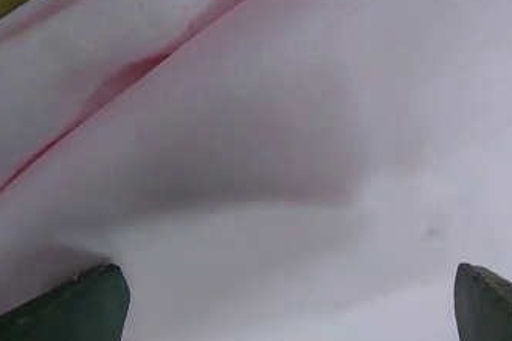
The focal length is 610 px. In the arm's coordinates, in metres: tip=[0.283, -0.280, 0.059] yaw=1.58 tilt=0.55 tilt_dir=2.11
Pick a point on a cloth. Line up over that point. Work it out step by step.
Cloth: at (351, 62)
Spot straight below the gripper: (264, 242)
Offset right in the image ≈ 0.022 m
Offset up in the image ≈ 0.046 m
Image right, in the arm's axes = (cos(yaw), sin(yaw)) = (cos(1.58), sin(1.58)) = (-0.009, 1.000)
Image up, in the arm's axes = (-sin(yaw), cos(yaw)) = (-1.000, -0.009)
Move = offset right × image right + offset up × image up = 0.022 × (-0.009, 1.000) + 0.046 × (-1.000, -0.009) = (-0.046, 0.022) m
Goal = tip + move = (0.283, -0.280) + (-0.046, 0.022) = (0.237, -0.258) m
Distance to move = √((-0.046)² + 0.022²) = 0.051 m
Lined up already (within 0.02 m)? 0.051 ≥ 0.02, so no
